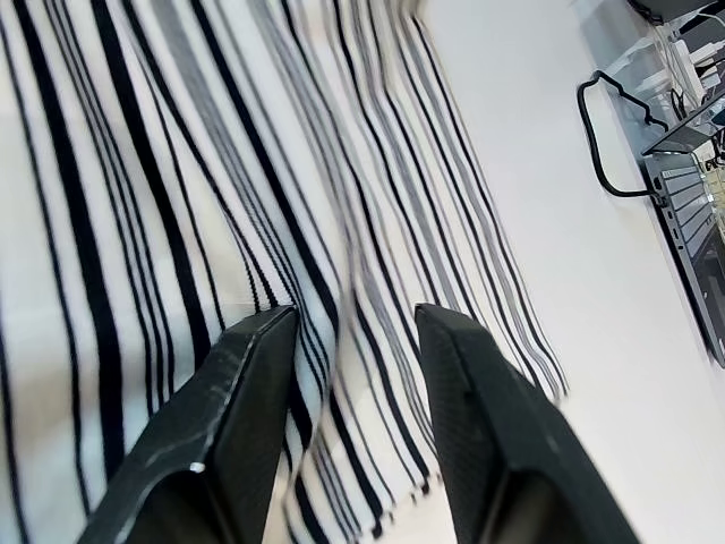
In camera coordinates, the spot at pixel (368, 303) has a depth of 0.121 m.
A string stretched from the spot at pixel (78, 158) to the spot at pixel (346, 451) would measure 0.099 m.
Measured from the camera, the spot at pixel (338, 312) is 0.109 m away.
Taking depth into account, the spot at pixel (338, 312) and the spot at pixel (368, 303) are 0.016 m apart.
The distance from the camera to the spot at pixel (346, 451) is 0.103 m.
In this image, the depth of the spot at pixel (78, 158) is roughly 0.073 m.
